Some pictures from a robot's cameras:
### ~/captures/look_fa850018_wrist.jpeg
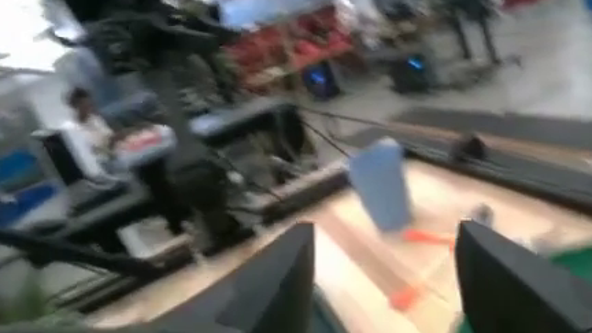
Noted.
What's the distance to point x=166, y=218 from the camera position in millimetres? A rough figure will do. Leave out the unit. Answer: 1190
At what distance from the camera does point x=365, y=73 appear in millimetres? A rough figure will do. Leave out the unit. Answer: 5018
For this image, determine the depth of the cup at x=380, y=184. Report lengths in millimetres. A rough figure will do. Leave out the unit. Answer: 578
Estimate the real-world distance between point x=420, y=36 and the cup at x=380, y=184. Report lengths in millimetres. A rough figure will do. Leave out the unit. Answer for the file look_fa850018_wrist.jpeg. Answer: 4515
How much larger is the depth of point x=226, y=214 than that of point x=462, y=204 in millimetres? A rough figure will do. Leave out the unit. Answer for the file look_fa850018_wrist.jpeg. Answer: 188
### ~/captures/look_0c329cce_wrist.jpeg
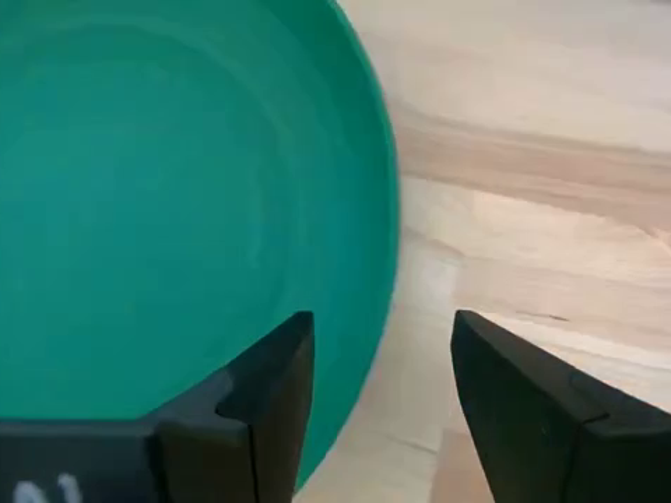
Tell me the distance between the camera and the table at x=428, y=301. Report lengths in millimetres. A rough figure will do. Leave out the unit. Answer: 166
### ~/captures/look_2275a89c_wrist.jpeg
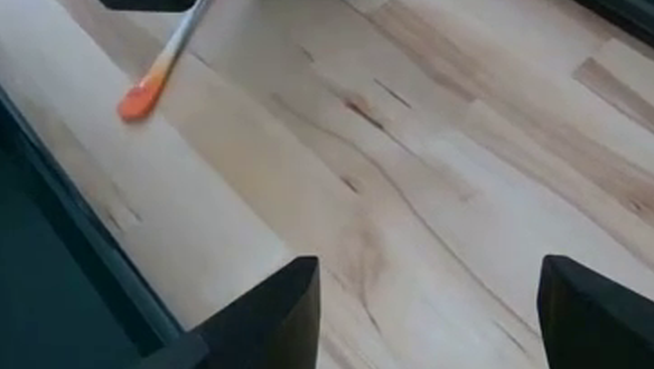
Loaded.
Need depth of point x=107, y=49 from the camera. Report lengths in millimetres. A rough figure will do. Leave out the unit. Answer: 374
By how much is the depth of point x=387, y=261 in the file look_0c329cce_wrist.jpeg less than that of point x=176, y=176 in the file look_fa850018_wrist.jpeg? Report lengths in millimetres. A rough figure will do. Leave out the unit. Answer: 561
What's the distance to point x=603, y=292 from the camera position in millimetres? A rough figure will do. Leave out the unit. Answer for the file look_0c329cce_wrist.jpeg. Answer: 160
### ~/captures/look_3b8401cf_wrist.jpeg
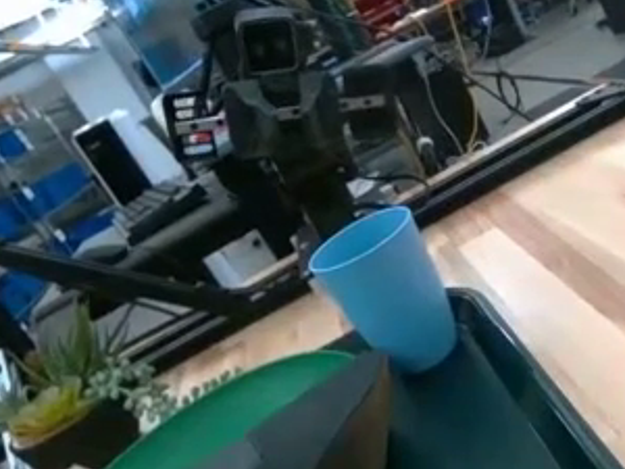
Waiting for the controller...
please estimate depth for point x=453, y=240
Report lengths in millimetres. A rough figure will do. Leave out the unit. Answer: 673
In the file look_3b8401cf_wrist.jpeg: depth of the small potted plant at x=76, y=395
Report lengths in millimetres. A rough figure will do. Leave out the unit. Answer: 624
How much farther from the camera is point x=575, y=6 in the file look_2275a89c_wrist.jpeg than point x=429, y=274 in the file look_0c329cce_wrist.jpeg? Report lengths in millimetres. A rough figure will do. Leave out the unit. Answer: 177
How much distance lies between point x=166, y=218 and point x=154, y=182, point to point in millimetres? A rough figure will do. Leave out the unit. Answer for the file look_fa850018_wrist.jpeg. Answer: 103
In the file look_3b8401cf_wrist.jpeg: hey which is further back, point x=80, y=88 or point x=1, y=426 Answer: point x=80, y=88
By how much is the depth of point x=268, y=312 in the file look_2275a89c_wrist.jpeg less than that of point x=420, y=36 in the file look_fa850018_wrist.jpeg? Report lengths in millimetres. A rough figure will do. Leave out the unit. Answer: 4605
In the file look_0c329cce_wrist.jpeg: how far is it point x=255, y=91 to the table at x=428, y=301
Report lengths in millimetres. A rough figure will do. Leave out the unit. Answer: 104
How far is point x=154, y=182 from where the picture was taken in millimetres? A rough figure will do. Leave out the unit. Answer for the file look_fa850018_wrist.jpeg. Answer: 1148
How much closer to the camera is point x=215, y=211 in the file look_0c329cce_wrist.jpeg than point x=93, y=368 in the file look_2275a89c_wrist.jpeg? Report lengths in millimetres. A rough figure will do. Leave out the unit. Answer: 92
